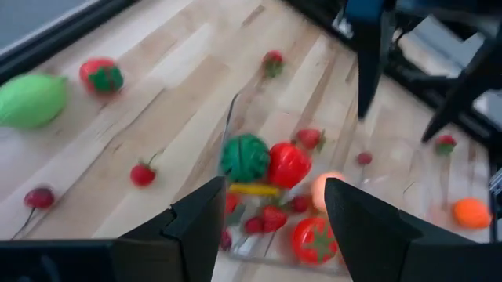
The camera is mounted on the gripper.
Query: Were the small red berry at (365, 157) swapped with the strawberry at (274, 215), would the small red berry at (365, 157) move toward the left side of the frame?
Options: yes | no
Result: yes
Query: To separate the strawberry at (274, 215) from the small red berry at (365, 157) by inserting the gripper between them, on which side of the small red berry at (365, 157) does it enter in the image, left or right?
Options: left | right
Result: left
Query: Applying a synthetic depth-of-field filter focused right near the lens, which would lose more detail, the small red berry at (365, 157) or the red tomato at (314, 242)?
Options: the small red berry | the red tomato
Result: the small red berry
